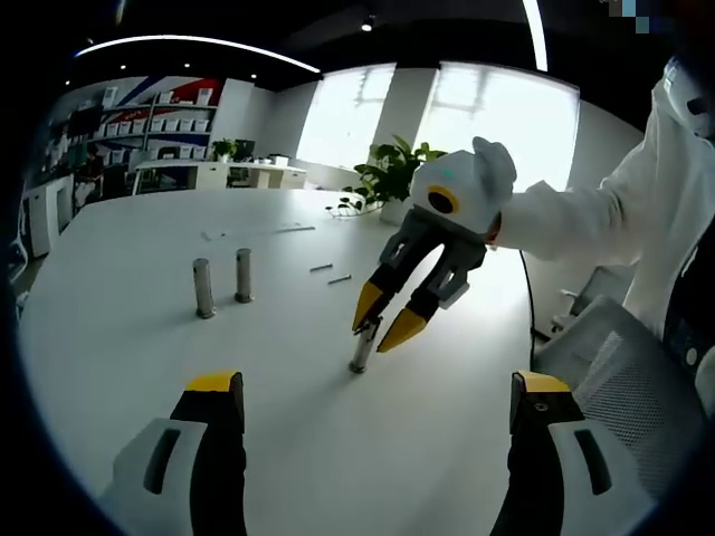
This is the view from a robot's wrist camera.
Query: By how much does the camera's distance to point (x=525, y=334) exceed its distance to point (x=417, y=361)?
Result: 126 mm.
Query: distance camera point (x=402, y=318)
Result: 196 mm.
Query: Tell me if point (x=551, y=238) is beyond 100 mm from the camera. Yes or no?
Result: Yes.
Query: Estimate the distance between the camera and point (x=369, y=443).
Result: 153 mm.
Query: Estimate how far from the lens point (x=534, y=285) is.
Result: 2028 mm.
Query: What distance separates point (x=406, y=353) from the camera?
Result: 269 mm.
Query: Give the 3D distance separating point (x=406, y=353) and point (x=534, y=285).
Result: 2394 mm.
